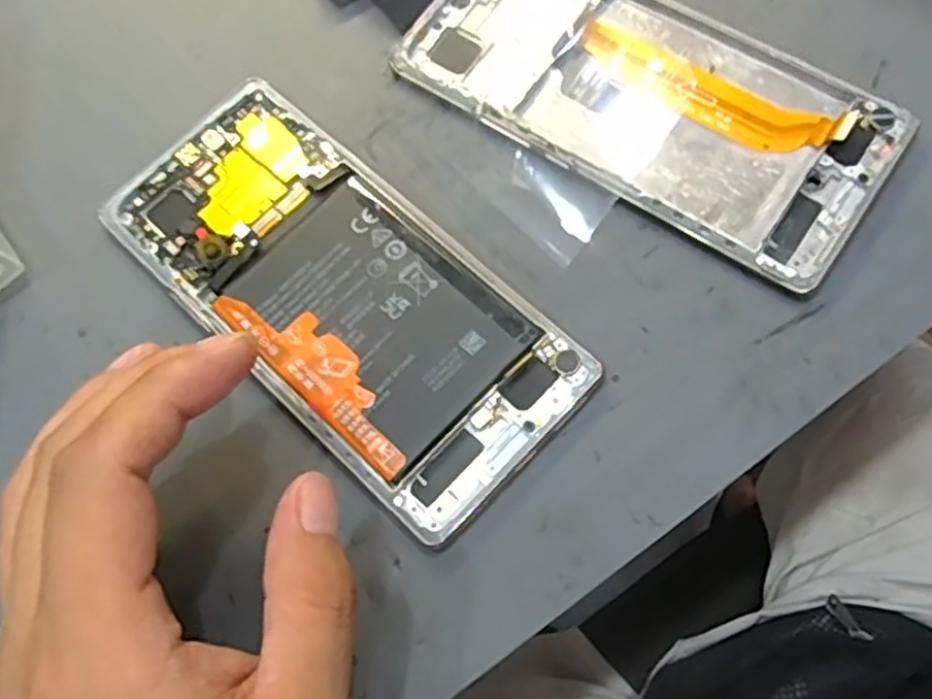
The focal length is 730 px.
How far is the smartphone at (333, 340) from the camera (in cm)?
22.7
